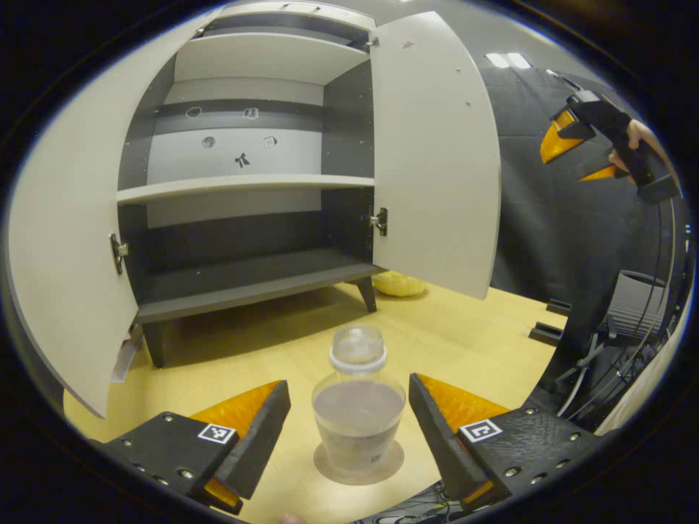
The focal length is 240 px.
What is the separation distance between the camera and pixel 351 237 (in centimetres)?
56.9

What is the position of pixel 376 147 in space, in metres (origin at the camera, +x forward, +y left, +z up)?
(0.443, -0.059, 0.280)

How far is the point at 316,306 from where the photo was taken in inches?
22.97

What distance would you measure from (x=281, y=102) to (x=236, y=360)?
0.768 m

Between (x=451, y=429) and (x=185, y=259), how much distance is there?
2.094 feet

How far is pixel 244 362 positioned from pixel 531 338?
60.4 cm

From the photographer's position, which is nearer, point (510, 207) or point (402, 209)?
point (402, 209)

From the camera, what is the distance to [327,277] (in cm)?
43.4

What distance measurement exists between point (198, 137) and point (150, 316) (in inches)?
20.14

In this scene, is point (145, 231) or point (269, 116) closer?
point (145, 231)

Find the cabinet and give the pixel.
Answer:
(239, 190)

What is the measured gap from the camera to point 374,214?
1.579 ft

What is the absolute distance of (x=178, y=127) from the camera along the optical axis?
0.384 m

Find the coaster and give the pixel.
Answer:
(361, 479)

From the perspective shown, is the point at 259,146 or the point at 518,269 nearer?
the point at 259,146

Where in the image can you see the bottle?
[357,407]

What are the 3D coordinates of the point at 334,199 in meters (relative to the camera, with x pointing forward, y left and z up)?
(0.605, 0.039, 0.190)

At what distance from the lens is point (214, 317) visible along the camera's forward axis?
0.496 metres

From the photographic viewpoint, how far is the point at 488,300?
583mm

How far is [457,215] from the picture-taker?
1.057ft
